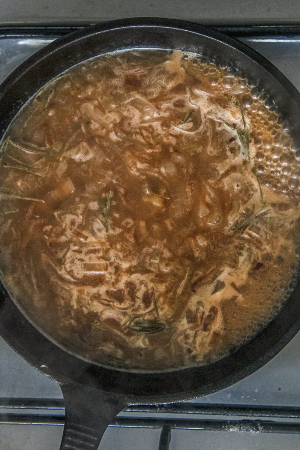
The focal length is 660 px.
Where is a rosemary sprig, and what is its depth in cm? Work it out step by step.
Location: (242, 133)
Edge pixels: (237, 101), (249, 160)
Apparent size = √((249 - 237)² + (160 - 101)²) = 60 px
True size ≈ 5.0 cm
Distance from the camera = focal length · true size / apparent size = 660 · 5.0 / 60 = 55.0 cm
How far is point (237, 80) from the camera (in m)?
0.555
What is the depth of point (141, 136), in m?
0.544
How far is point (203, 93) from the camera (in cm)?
54.8
